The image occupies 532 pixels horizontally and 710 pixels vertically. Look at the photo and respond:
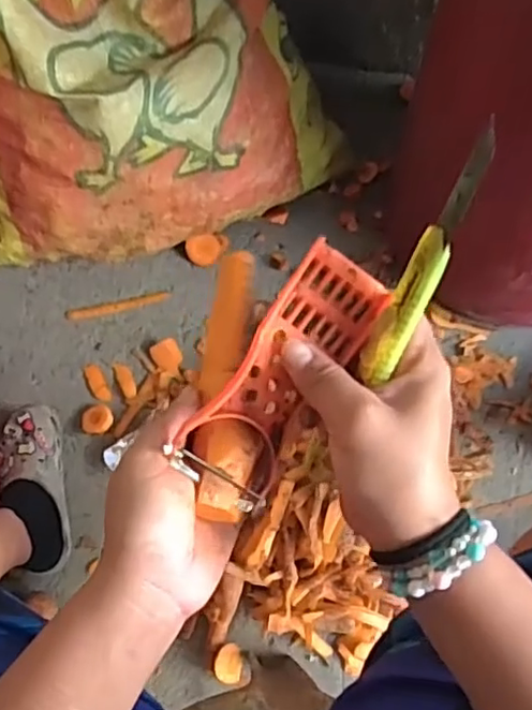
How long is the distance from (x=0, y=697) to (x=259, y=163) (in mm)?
753

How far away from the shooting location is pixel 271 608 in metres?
0.783

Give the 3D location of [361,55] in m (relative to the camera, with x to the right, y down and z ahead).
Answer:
(0.148, -0.461, 1.149)

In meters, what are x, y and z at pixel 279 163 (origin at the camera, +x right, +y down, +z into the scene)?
(0.015, -0.244, 0.926)

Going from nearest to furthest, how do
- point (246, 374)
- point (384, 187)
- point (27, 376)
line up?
point (246, 374)
point (27, 376)
point (384, 187)

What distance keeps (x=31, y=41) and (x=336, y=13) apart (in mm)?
524

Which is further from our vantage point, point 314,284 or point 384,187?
point 384,187

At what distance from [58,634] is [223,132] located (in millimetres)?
691

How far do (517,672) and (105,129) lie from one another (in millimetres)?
701

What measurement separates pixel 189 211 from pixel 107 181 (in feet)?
0.372

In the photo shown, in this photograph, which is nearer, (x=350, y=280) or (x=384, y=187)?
(x=350, y=280)

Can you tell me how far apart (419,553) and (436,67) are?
66.2cm

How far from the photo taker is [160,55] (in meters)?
0.818

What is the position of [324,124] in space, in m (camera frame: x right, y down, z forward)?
(0.080, -0.316, 1.011)

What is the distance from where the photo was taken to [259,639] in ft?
2.561

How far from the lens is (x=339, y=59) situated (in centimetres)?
116.2

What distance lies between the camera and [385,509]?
276 mm

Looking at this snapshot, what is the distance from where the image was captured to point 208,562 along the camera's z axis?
30.3cm

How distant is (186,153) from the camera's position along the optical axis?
832 millimetres

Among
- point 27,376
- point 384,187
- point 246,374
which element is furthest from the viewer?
point 384,187

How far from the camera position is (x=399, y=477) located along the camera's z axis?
27.5cm

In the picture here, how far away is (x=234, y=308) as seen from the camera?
0.336 m
